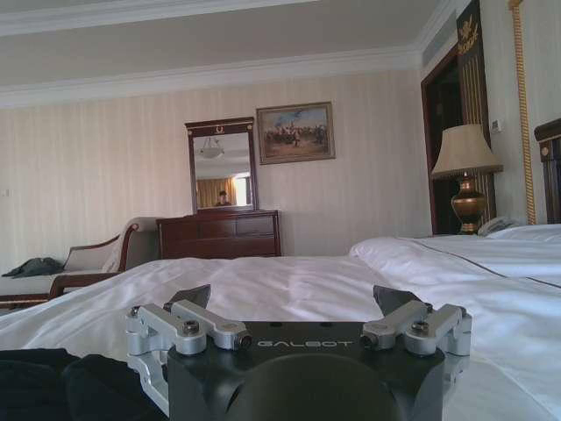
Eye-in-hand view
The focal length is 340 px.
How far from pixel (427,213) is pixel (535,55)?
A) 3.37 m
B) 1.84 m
B)

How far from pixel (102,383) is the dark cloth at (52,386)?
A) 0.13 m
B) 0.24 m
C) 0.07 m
C)

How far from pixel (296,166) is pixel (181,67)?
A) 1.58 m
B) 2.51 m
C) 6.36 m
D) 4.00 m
A)

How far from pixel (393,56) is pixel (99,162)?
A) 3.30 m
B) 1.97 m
A)

